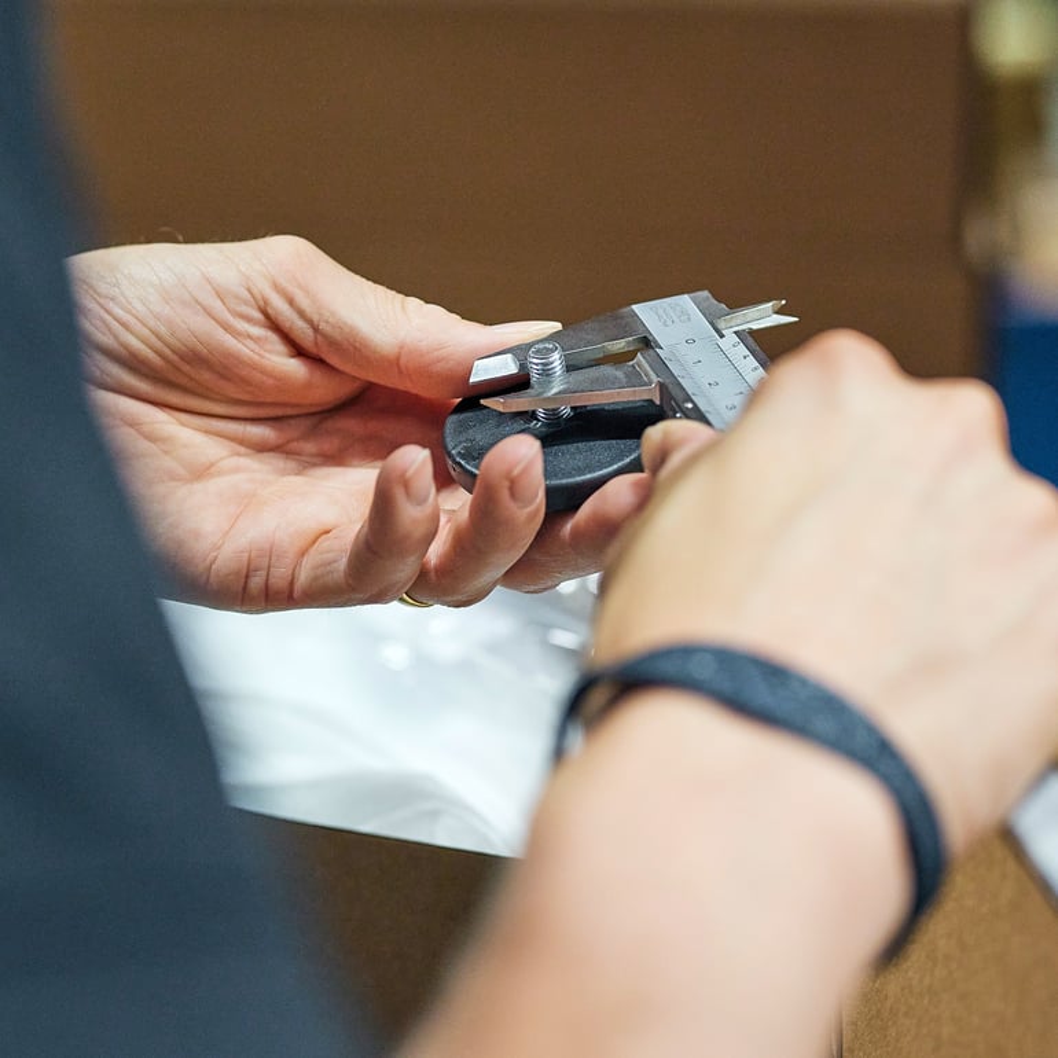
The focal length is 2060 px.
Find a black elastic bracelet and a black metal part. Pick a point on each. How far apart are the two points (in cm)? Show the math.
Black elastic bracelet: pixel (788, 715), depth ≈ 33.4 cm
Black metal part: pixel (562, 445), depth ≈ 51.0 cm
Gap in the image plane ≈ 6.1 cm
Depth gap = 51.0 − 33.4 = 17.6 cm
Total distance = √(gap in the image plane² + depth gap²) = √(6.1² + 17.6²) = 18.6 cm
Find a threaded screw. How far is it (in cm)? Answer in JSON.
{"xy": [546, 373], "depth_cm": 51.1}
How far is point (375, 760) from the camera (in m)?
0.552
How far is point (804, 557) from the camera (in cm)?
35.3
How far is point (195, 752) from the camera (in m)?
0.301
